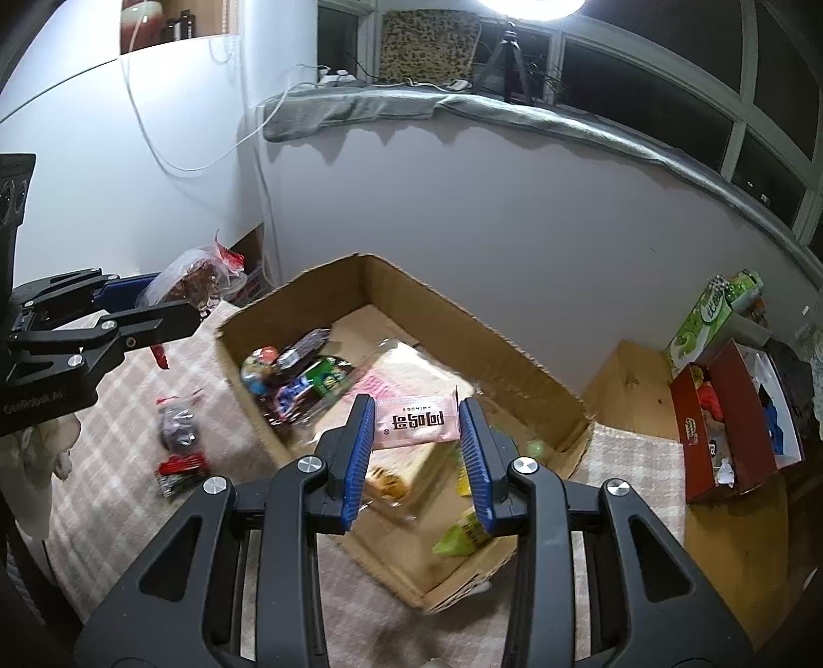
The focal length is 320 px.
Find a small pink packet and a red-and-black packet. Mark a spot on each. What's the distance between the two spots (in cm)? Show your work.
Small pink packet: pixel (417, 422), depth ≈ 12.2 cm
Red-and-black packet: pixel (180, 473), depth ≈ 18.2 cm
Offset across the image ≈ 20.4 cm
Depth offset = 18.2 − 12.2 = 6.0 cm
Total distance = √(offset across the image² + depth offset²) = √(20.4² + 6.0²) = 21.3 cm
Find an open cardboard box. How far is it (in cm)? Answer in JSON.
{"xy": [453, 314], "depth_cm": 25.3}
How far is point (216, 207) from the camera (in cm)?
57.6
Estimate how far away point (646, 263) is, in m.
0.511
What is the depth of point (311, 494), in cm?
7.0
